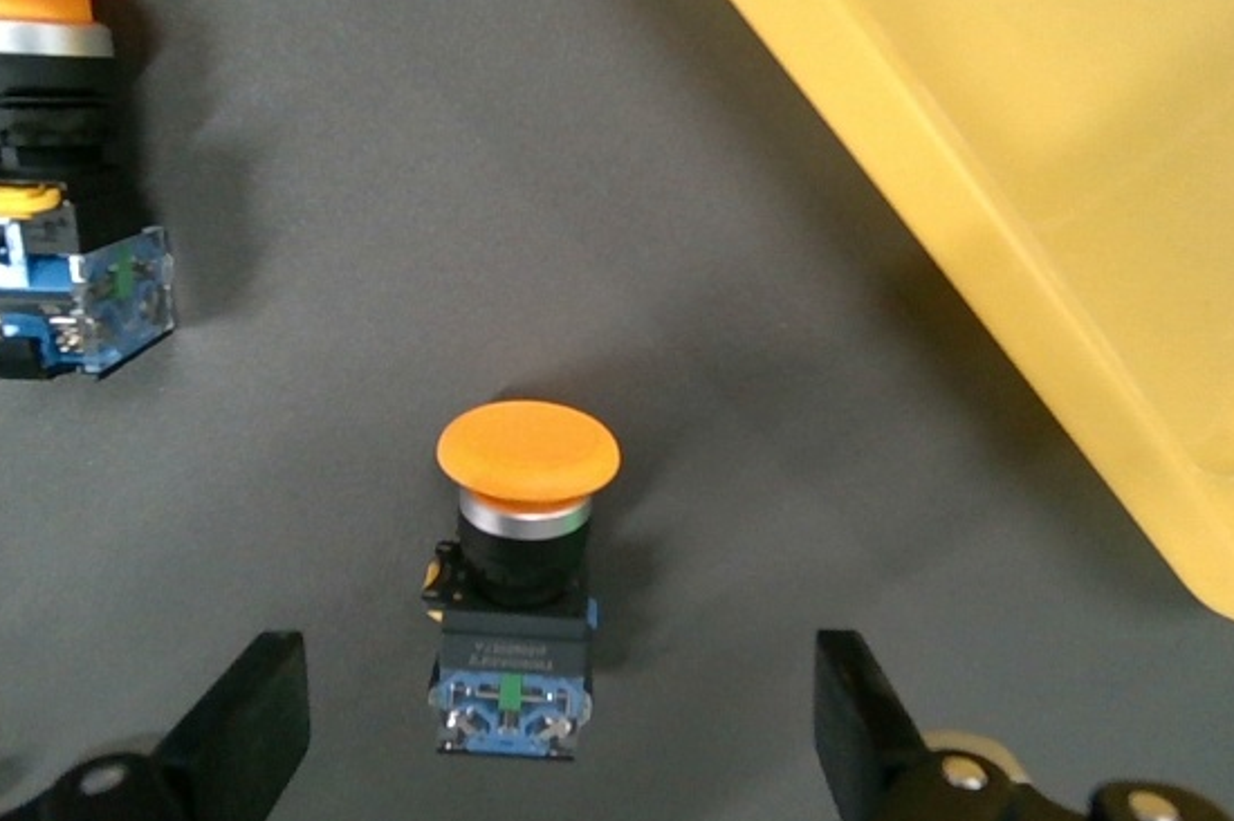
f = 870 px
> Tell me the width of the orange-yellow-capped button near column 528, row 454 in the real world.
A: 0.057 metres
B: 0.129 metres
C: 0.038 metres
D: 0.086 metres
C
